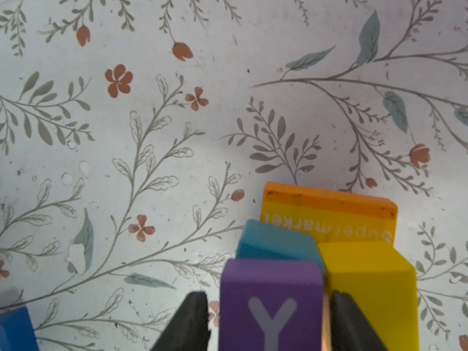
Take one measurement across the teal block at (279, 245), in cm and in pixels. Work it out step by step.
True size ≈ 2.8 cm
Opposite edges: (241, 238), (319, 253)
Size in pixels = √((319 − 241)² + (253 − 238)²) = 79 px
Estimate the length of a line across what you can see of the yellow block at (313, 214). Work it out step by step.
True size ≈ 5.7 cm
Opposite edges: (262, 207), (395, 226)
Size in pixels = √((395 − 262)² + (226 − 207)²) = 134 px
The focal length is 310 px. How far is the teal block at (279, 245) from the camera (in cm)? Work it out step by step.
Distance = focal length × true size / size in pixels = 310 × 2.8 / 79 = 11.0 cm
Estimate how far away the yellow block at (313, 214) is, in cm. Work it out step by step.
Distance = focal length × true size / size in pixels = 310 × 5.7 / 134 = 13.2 cm
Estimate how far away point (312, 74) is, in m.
0.175
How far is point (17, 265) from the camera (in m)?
0.180
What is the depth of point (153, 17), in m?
0.176
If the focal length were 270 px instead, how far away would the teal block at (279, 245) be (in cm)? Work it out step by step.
Distance = focal length × true size / size in pixels = 270 × 2.8 / 79 = 9.6 cm
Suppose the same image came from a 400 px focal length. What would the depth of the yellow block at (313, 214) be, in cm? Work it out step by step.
Distance = focal length × true size / size in pixels = 400 × 5.7 / 134 = 17.0 cm
